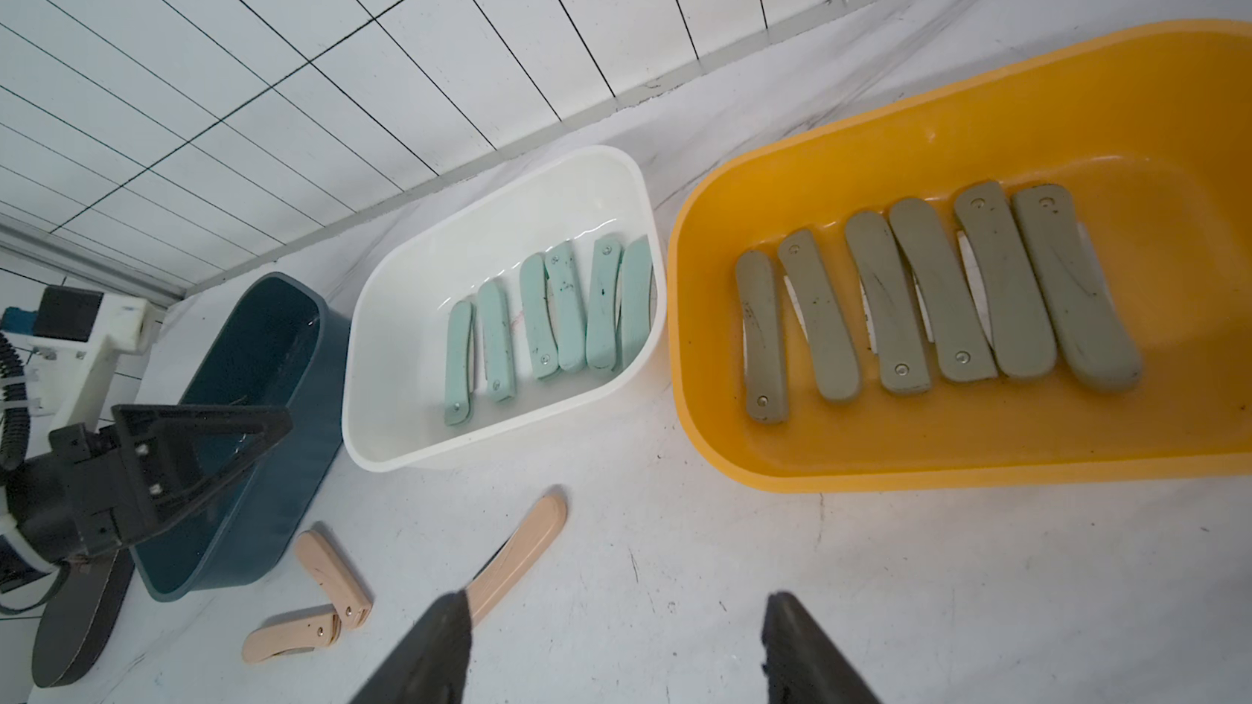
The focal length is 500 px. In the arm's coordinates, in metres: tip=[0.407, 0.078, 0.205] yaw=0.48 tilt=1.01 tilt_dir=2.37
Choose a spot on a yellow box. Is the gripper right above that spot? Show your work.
Yellow box: pixel (1003, 120)
Where the gripper would land: (785, 614)
Gap right in the image: about 0.135 m
Gap up in the image: about 0.197 m
Image right, in the arm's axes = (cos(yaw), sin(yaw)) = (cos(0.48), sin(0.48)) = (0.887, 0.462)
Image up, in the arm's axes = (-sin(yaw), cos(yaw)) = (-0.462, 0.887)
Move = gap right * image right + gap up * image up = 0.135 * (0.887, 0.462) + 0.197 * (-0.462, 0.887) = (0.029, 0.237) m
Goal = tip + move = (0.407, 0.078) + (0.029, 0.237) = (0.436, 0.315) m
Length of the move = sqrt(0.029^2 + 0.237^2) = 0.239 m
Lined up (within 0.02 m)? 0.239 >= 0.02, so no
